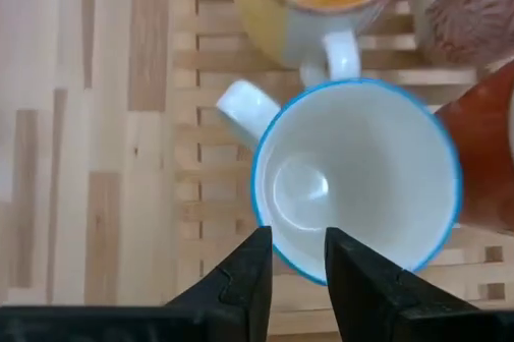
In this shot, the vertical image direction of the yellow mug at pixel [303, 31] with respect to the blue-rimmed mug at pixel [362, 140] is up.
Since the white handle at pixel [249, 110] won't move, the patterned mug at pixel [473, 32] must go to the left in the image to meet it.
Left/right direction to push the white handle to the blue-rimmed mug at pixel [362, 140]: right.
Considering only the image's vertical axis, the way the white handle lies from the yellow mug at pixel [303, 31] is down.
Along the image's vertical axis, the blue-rimmed mug at pixel [362, 140] is displaced from the patterned mug at pixel [473, 32] in this direction: down.
direction to move the patterned mug at pixel [473, 32] to reach the yellow mug at pixel [303, 31], left or right: left
